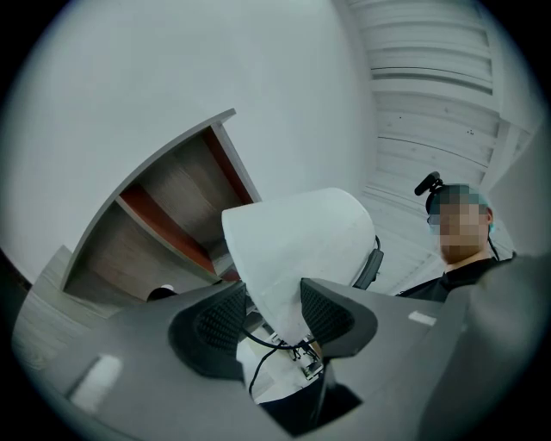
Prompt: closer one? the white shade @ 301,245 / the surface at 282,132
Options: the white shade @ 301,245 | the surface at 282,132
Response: the white shade @ 301,245

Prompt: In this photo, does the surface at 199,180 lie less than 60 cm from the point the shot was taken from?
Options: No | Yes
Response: Yes

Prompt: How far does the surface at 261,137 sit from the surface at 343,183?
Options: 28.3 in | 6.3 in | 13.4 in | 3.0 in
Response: 28.3 in

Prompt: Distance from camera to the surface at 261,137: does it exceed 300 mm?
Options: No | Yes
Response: Yes

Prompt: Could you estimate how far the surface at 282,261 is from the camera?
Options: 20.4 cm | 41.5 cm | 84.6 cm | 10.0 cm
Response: 10.0 cm

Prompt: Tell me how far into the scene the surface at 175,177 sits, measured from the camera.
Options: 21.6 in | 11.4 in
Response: 11.4 in

